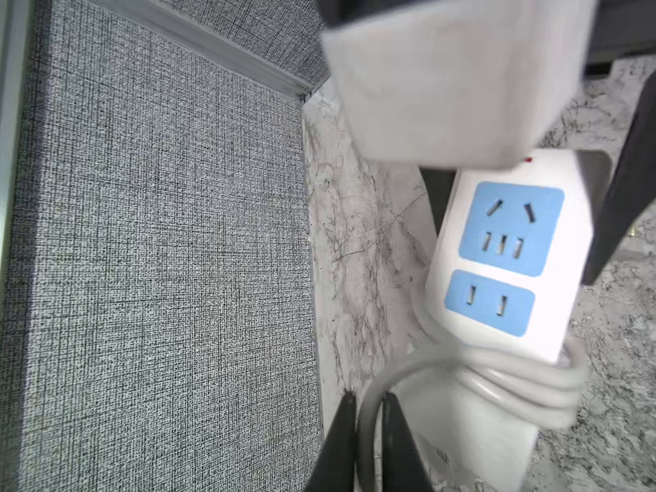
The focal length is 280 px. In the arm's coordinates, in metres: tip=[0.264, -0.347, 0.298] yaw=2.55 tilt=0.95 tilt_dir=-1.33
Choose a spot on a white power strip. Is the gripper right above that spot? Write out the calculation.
White power strip: at (516, 228)
Spot straight below the gripper: (558, 321)
Offset right in the image: about 0.037 m (measured parallel to the ground, though from here the point appears left of the landing spot)
Offset up in the image: about 0.060 m
Image right, in the arm's axes = (cos(yaw), sin(yaw)) = (cos(2.55), sin(2.55)) = (-0.830, 0.558)
Image up, in the arm's axes = (-sin(yaw), cos(yaw)) = (-0.558, -0.830)
Move = offset right * image right + offset up * image up = 0.037 * (-0.830, 0.558) + 0.060 * (-0.558, -0.830) = (-0.064, -0.029) m
New position = tip + move = (0.264, -0.347) + (-0.064, -0.029) = (0.200, -0.376) m
Distance to move = sqrt((-0.064)^2 + (-0.029)^2) = 0.070 m
Lined up (within 0.02 m)? 0.070 >= 0.02, so no
